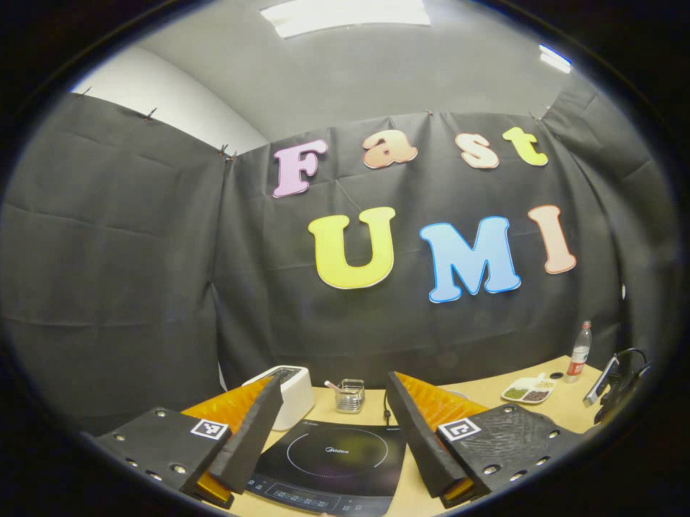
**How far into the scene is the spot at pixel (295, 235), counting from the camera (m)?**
0.968

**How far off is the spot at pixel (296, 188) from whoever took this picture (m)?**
1.047

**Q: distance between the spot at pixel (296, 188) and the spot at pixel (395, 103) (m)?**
1.907

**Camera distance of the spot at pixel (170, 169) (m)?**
0.853

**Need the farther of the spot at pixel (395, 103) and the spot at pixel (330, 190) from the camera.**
spot at pixel (395, 103)

